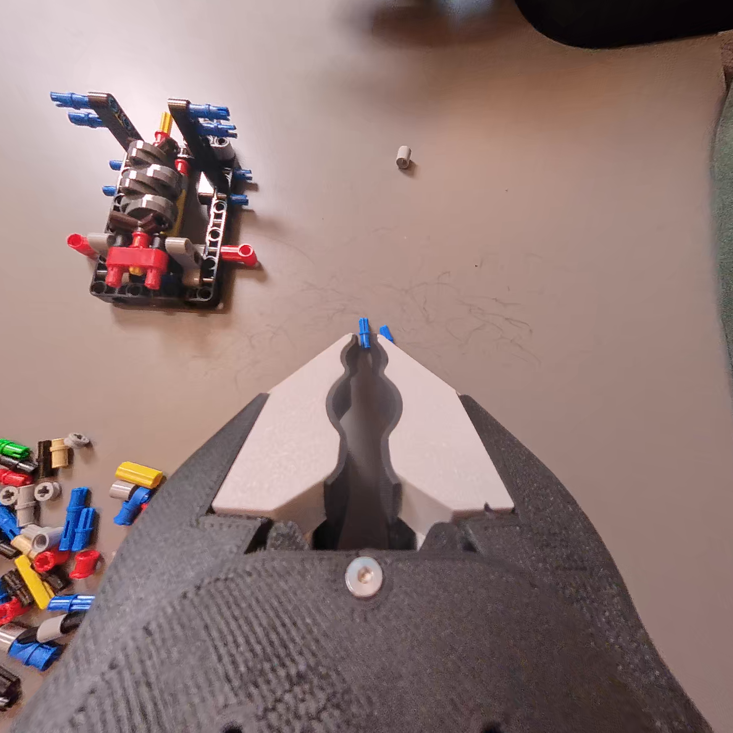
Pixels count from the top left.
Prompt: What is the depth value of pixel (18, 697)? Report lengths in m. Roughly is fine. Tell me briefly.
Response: Approximately 0.12 metres.

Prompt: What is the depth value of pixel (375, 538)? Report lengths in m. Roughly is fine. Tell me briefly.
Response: Approximately 0.14 metres.

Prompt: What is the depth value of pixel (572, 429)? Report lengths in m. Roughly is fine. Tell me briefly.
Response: Approximately 0.15 metres.

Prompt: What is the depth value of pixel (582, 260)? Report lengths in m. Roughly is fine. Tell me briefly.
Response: Approximately 0.17 metres.

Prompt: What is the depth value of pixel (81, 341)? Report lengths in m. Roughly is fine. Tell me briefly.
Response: Approximately 0.15 metres.

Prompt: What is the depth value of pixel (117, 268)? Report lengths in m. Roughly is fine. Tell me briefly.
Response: Approximately 0.13 metres.

